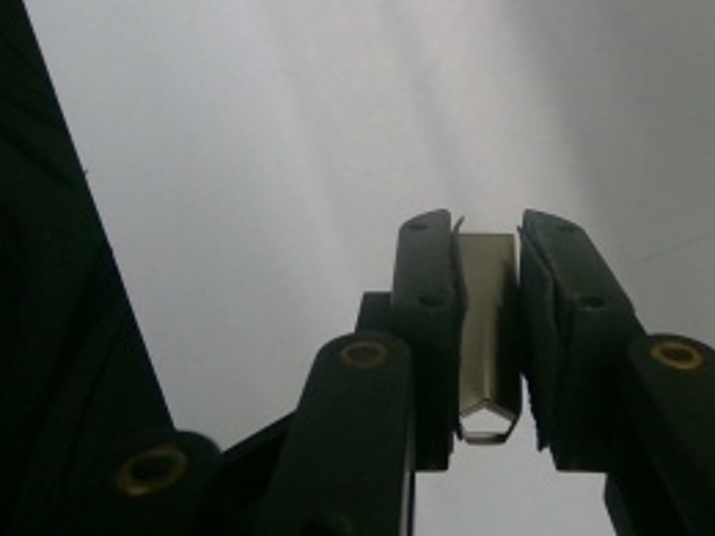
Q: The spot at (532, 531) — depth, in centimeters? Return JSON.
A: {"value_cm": 24.7}
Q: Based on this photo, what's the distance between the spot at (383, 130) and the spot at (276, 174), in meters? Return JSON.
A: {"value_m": 0.051}
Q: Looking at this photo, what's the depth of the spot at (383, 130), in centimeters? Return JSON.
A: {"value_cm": 25.7}
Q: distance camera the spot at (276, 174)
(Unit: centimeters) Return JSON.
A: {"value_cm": 26.7}
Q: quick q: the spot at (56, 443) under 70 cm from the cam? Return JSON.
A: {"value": true}
